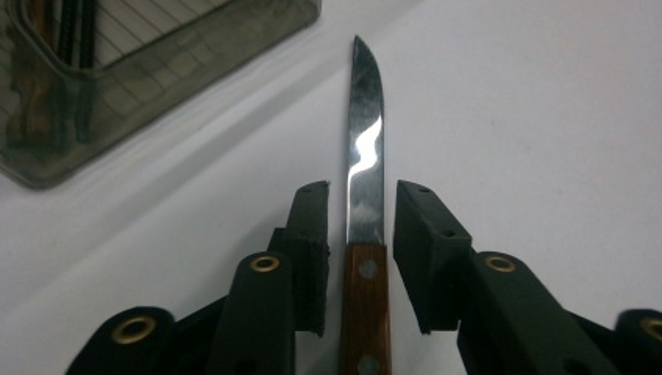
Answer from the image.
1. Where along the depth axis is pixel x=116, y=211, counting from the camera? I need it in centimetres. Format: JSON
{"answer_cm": 12.0}
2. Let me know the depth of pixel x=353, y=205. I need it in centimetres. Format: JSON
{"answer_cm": 12.0}
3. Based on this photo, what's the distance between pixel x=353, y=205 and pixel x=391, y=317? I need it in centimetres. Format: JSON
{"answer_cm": 3.9}
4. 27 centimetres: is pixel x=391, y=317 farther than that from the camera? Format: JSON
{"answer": false}
